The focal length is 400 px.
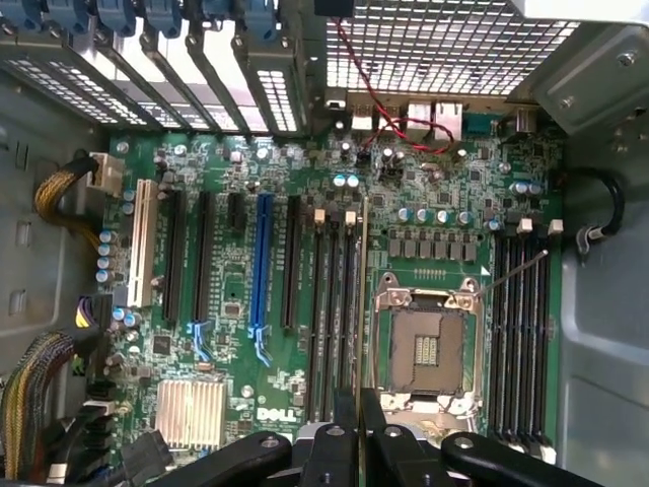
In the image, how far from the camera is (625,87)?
7.01 inches

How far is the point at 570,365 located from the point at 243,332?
0.723 ft

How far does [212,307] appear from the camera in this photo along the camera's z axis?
27.8 centimetres

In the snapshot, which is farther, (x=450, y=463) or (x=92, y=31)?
(x=92, y=31)

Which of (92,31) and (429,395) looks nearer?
(92,31)

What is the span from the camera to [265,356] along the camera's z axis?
274 mm

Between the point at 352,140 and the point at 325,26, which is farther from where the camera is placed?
the point at 352,140

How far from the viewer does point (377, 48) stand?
0.20 m

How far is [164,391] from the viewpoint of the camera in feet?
0.87

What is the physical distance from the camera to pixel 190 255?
280mm

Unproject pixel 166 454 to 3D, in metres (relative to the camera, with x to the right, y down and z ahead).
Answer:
(-0.090, 0.119, 0.228)

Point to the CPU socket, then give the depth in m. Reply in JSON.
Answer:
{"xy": [426, 350], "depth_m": 0.274}

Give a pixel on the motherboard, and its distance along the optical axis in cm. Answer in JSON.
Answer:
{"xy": [255, 336], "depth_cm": 26.3}

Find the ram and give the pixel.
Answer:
[362, 305]

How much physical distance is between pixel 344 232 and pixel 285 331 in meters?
0.08

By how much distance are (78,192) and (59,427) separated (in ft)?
0.52

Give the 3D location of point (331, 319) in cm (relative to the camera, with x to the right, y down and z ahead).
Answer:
(0.5, 4.8, 27.3)

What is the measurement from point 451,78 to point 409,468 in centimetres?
21.0

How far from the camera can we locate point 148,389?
0.28 metres

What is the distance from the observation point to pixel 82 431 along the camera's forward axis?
260 mm
